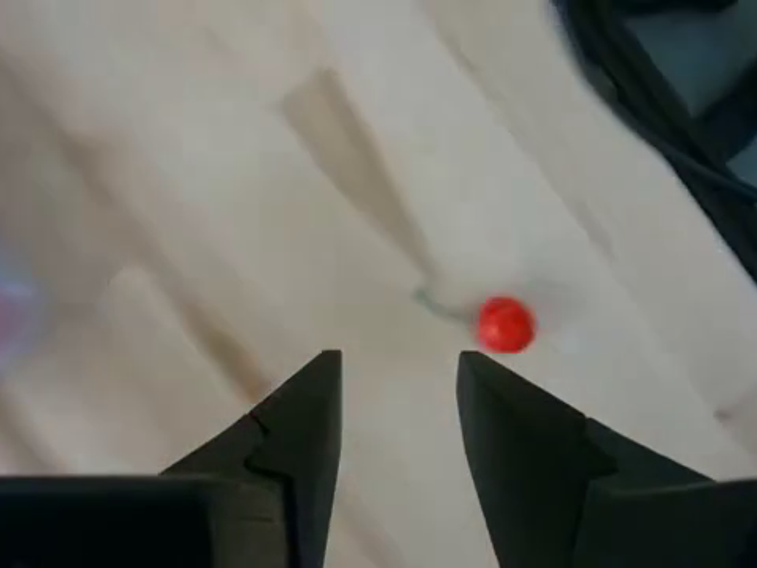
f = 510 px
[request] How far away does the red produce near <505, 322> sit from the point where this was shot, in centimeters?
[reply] 22.5 cm
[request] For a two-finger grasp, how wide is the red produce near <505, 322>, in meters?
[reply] 0.026 m
